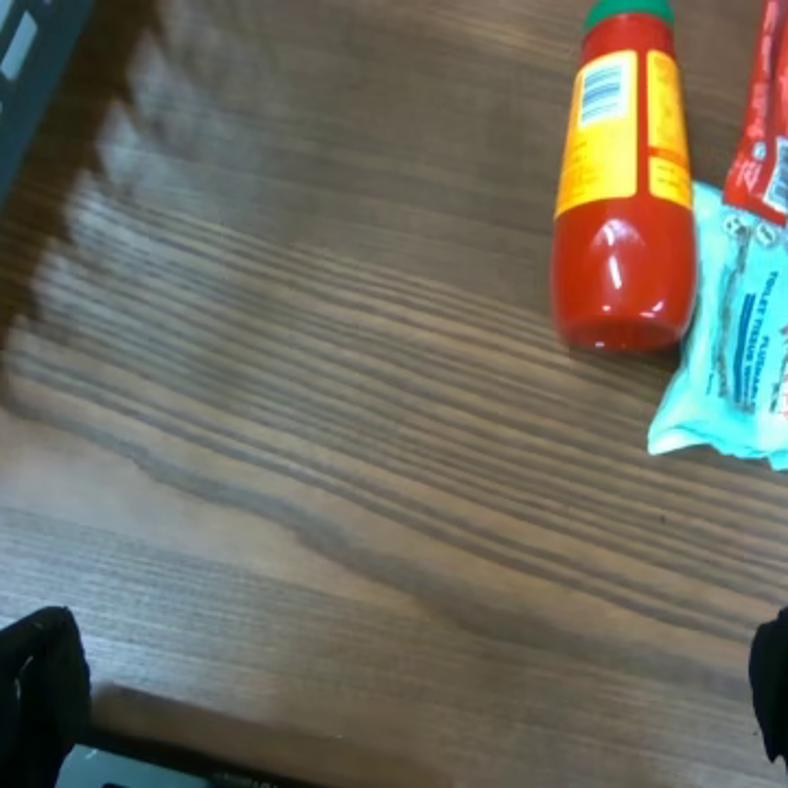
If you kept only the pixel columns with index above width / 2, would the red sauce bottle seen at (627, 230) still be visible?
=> Yes
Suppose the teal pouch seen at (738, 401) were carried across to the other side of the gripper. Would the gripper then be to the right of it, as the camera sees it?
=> Yes
